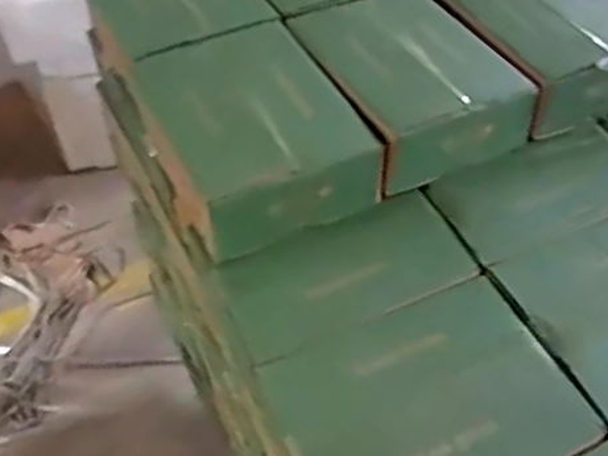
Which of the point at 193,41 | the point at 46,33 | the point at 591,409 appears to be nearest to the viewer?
the point at 591,409

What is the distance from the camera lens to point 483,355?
2.386ft

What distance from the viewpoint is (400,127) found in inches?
31.12

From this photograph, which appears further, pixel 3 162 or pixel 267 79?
pixel 3 162

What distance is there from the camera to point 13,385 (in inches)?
65.02

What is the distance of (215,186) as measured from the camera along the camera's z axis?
28.67 inches

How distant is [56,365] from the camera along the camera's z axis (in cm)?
169.2

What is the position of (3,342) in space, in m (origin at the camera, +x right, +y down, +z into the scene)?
(-0.625, 0.233, 1.699)

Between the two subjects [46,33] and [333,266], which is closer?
[333,266]

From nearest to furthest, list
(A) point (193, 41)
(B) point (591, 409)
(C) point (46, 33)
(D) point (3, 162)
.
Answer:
(B) point (591, 409) < (A) point (193, 41) < (C) point (46, 33) < (D) point (3, 162)

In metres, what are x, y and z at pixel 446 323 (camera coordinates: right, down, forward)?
(0.138, 0.091, 0.754)

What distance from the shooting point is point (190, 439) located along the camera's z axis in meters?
1.471

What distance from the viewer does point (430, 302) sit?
2.543ft

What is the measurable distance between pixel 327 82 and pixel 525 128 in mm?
232

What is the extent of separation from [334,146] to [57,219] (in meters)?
1.293

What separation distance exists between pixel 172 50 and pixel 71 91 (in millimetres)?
1076

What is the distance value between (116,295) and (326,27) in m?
1.030

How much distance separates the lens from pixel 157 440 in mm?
1465

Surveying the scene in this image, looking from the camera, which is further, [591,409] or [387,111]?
[387,111]

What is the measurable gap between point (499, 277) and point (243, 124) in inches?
11.79

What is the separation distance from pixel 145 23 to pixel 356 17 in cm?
25.7

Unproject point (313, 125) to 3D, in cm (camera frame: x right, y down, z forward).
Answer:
(1.0, -10.6, 79.8)

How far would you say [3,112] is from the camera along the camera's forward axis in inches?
81.54
